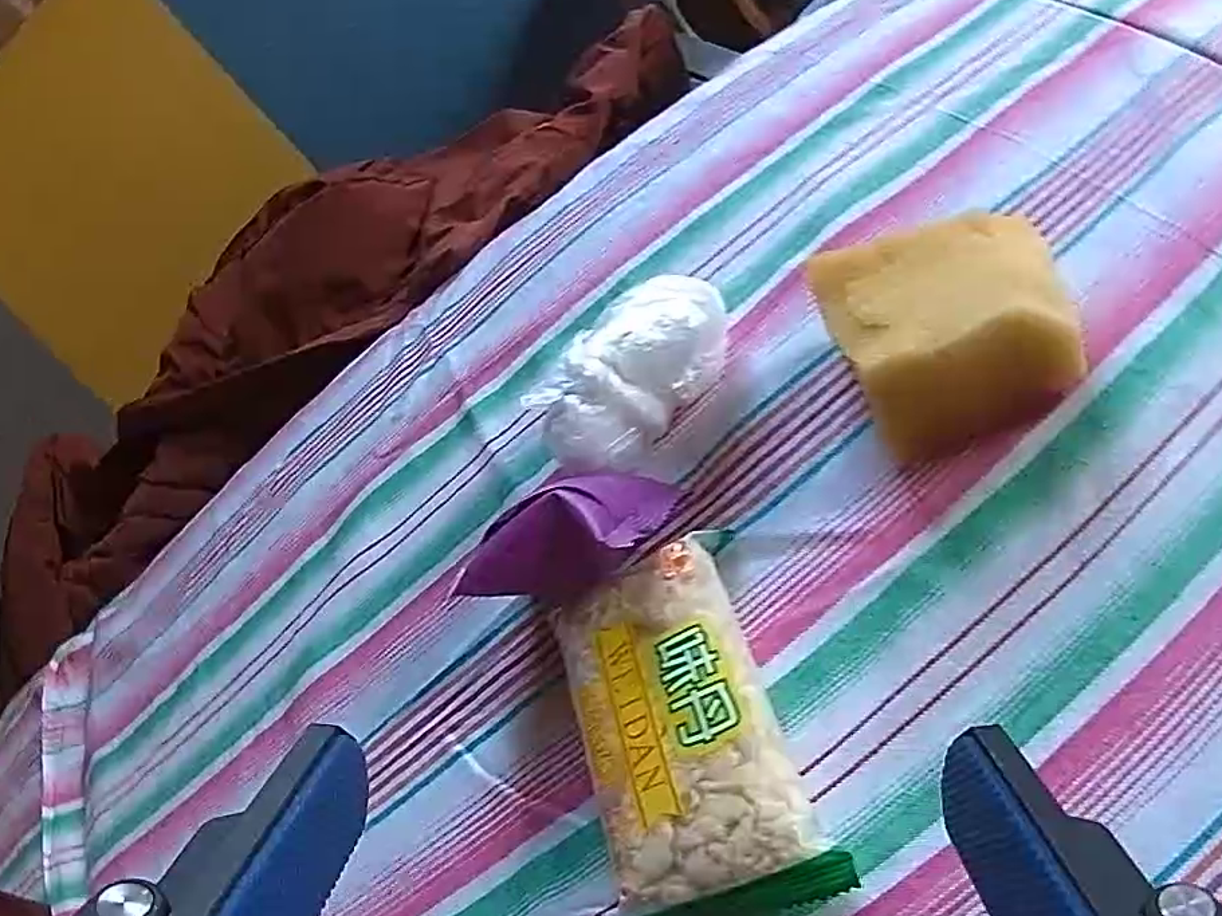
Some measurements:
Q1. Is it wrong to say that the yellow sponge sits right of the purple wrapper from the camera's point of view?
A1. No

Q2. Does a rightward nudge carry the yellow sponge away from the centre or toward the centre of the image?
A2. Away from the centre

